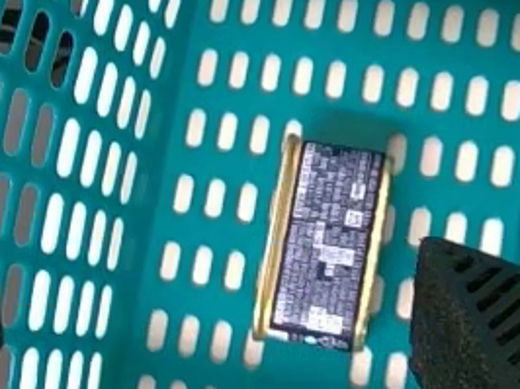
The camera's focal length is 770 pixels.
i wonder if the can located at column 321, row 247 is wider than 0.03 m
Yes.
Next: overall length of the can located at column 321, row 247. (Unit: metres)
End to end, the can located at column 321, row 247 spans about 0.091 m.
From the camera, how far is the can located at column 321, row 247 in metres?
In this image, the depth of the can located at column 321, row 247 is roughly 0.345 m.
